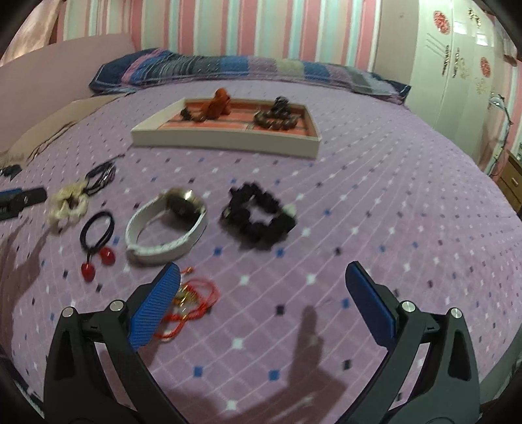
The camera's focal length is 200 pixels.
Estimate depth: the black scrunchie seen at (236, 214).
17.4 centimetres
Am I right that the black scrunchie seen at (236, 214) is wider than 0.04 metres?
yes
